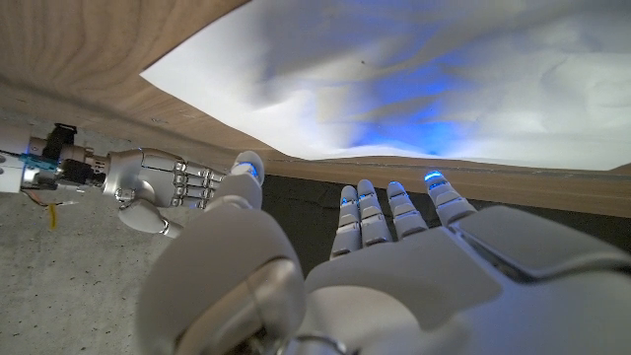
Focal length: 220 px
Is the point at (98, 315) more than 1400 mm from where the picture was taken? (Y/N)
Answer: N.
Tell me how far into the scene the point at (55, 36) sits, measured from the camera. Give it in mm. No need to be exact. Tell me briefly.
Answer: 143 mm from the camera.
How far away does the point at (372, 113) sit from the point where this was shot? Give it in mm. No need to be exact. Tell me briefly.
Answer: 158 mm from the camera.
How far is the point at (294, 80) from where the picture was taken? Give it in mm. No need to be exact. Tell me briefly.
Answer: Looks like 134 mm.
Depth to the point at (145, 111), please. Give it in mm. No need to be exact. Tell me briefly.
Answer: It's 290 mm away.
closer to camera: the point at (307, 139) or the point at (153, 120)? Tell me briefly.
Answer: The point at (307, 139), I think.
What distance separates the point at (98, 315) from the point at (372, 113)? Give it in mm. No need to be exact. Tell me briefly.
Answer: roughly 969 mm
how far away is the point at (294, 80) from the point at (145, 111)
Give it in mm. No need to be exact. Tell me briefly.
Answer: Roughly 266 mm.
